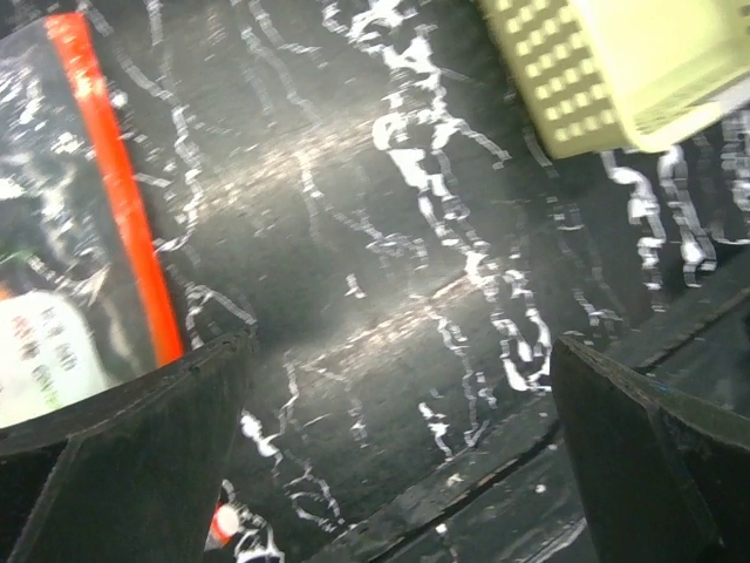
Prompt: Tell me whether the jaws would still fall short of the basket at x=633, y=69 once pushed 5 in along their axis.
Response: yes

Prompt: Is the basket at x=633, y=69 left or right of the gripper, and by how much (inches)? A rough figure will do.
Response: right: 7

